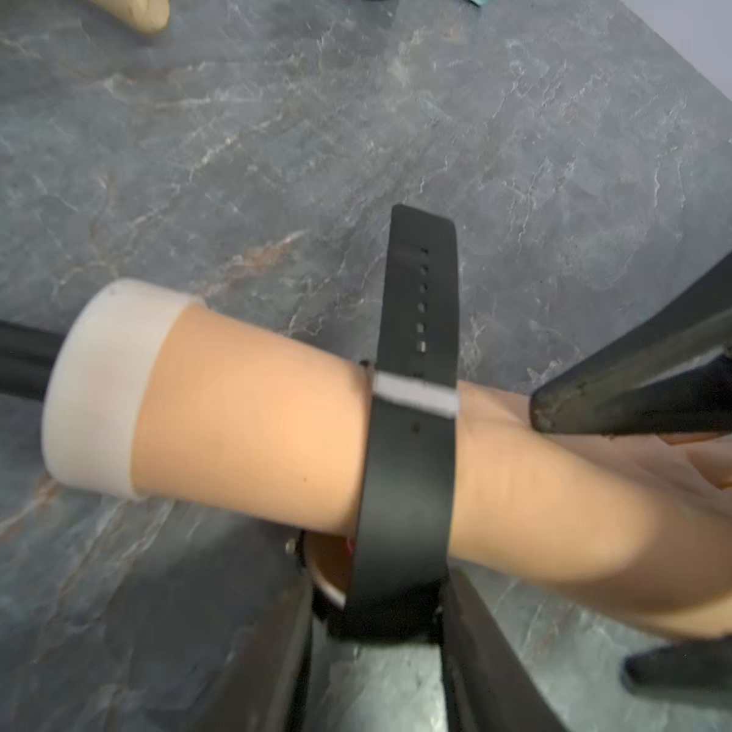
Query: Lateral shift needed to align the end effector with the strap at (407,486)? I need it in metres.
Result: Right 0.008 m
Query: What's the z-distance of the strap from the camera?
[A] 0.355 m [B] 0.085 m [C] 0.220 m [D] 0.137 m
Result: [B] 0.085 m
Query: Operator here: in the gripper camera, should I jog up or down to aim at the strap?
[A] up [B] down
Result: [A] up
